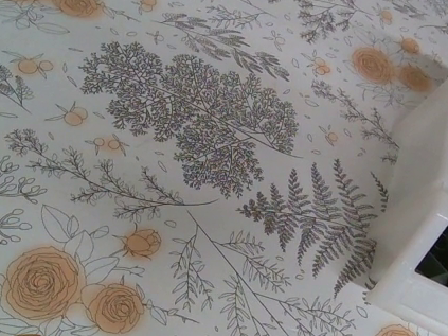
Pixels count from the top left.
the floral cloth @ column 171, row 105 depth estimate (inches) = 11.5
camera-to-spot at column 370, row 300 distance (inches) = 9.1
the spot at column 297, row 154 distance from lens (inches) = 11.7
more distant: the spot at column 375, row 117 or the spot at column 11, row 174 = spot at column 375, row 117
